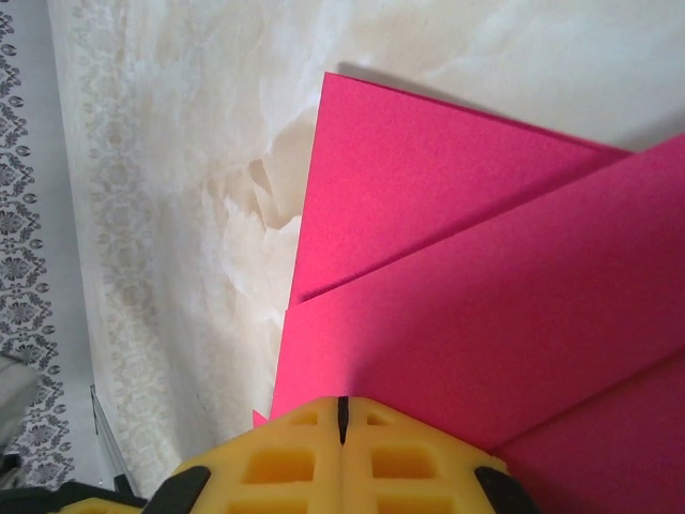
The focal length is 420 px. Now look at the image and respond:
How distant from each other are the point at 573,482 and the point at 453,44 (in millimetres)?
69

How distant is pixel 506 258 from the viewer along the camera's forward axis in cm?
6.2

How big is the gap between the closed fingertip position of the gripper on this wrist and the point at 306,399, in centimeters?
2.0

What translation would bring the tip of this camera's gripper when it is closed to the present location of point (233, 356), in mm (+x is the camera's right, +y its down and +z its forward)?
(-41, 0, 64)

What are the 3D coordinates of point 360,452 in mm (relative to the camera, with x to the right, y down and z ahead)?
(3, 31, 68)

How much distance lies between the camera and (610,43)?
0.05 metres

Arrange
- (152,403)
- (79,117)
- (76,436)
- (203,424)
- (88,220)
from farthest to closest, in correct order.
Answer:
1. (76,436)
2. (88,220)
3. (79,117)
4. (152,403)
5. (203,424)

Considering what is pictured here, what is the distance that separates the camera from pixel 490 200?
63 mm

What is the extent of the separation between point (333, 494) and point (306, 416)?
0.03 meters

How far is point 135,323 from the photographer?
29.5 centimetres

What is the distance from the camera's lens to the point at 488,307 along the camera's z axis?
6.6 centimetres

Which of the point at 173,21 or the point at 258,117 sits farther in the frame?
the point at 173,21

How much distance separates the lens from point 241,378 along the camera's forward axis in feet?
0.51

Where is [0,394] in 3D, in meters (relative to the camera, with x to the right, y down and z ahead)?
(-0.109, 0.042, 0.133)

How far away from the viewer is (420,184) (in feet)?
0.24

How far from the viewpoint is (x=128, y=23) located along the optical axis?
8.52 inches

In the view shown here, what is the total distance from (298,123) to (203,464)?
0.08 m

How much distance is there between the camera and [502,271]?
63 mm

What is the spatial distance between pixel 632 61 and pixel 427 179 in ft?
0.10

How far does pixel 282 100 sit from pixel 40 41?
59.1 cm

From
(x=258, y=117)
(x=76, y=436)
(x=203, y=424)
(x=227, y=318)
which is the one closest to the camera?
(x=258, y=117)

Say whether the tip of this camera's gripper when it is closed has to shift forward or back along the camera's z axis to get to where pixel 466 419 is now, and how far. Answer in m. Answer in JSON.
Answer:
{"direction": "back", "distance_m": 0.021}

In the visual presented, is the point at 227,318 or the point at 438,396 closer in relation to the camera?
the point at 438,396

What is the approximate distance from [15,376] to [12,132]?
0.51 m

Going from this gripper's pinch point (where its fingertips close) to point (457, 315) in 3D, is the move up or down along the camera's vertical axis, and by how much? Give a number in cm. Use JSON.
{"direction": "up", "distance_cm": 2.6}

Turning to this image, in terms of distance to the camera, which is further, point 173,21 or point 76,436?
point 76,436

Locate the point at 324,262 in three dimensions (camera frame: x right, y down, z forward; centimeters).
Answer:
(-0.4, 0.0, 9.9)
